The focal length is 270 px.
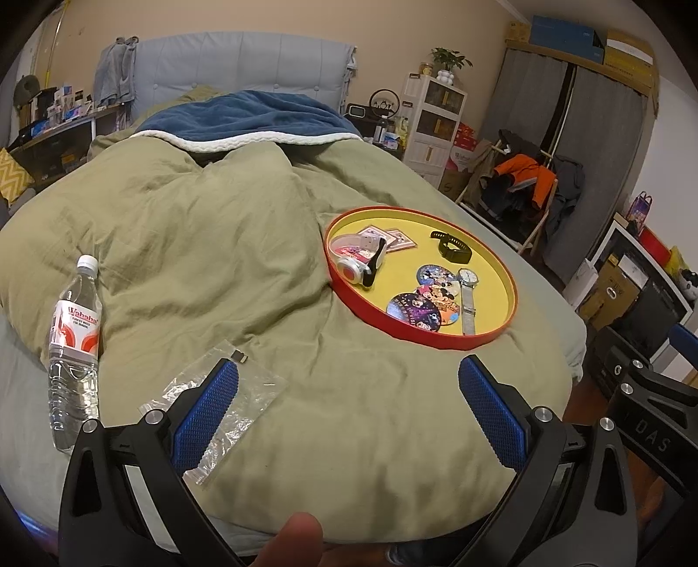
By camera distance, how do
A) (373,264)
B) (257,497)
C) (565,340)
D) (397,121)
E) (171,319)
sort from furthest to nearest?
1. (397,121)
2. (565,340)
3. (373,264)
4. (171,319)
5. (257,497)

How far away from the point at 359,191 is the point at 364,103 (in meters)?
1.609

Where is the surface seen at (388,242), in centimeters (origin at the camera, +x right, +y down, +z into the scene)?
(7.5, -8.1, 46.7)

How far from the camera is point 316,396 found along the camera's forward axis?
9.25 inches

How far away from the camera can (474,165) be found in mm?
2068

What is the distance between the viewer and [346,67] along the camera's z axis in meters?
1.461

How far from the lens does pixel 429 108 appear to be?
1732mm

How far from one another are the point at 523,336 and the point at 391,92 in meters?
2.163

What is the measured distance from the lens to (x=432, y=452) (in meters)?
0.206

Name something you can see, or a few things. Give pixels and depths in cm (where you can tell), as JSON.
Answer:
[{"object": "black fitness band", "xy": [451, 248]}, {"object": "yellow floor", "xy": [488, 266], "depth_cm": 50.1}, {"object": "clear plastic bag", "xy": [248, 394]}, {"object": "water bottle", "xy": [73, 349]}, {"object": "silver mesh-band watch", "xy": [467, 287]}]

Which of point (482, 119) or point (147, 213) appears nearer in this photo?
point (147, 213)

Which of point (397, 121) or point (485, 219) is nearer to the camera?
point (397, 121)

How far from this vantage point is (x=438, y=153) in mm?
2071

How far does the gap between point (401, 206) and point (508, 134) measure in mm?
2302

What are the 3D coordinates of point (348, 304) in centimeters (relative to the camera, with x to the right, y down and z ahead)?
(0.3, 2.1, 35.5)

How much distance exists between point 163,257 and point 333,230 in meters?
0.284

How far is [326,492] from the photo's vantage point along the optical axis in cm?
16.8

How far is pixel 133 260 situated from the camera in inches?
9.82
